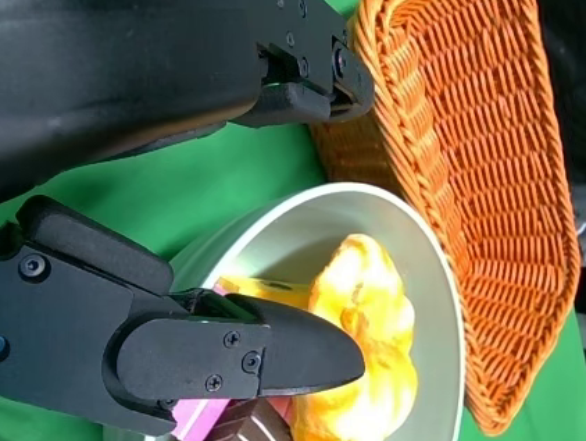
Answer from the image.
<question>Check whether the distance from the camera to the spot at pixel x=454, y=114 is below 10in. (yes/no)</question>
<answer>No.</answer>
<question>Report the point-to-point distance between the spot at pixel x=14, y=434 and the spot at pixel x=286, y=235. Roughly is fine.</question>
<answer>The Euclidean distance from the spot at pixel x=14, y=434 to the spot at pixel x=286, y=235 measures 6in.</answer>
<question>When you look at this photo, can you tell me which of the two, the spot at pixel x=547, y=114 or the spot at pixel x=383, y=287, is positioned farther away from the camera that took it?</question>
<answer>In this photo, of the spot at pixel x=547, y=114 and the spot at pixel x=383, y=287, the more distant one is the spot at pixel x=547, y=114.</answer>
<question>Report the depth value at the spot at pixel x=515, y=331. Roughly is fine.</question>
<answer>Relative to the camera, the spot at pixel x=515, y=331 sits at a depth of 17in.</answer>
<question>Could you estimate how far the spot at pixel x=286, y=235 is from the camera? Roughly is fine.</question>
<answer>The camera sees the spot at pixel x=286, y=235 at a depth of 11in.</answer>
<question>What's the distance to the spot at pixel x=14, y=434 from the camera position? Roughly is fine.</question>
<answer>Judging by eye, the spot at pixel x=14, y=434 is 9in from the camera.</answer>
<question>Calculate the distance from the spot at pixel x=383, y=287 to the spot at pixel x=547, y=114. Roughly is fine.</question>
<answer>As the crow flies, the spot at pixel x=383, y=287 to the spot at pixel x=547, y=114 is 9in.</answer>
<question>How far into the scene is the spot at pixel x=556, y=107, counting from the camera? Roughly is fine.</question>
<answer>Judging by eye, the spot at pixel x=556, y=107 is 34in from the camera.</answer>
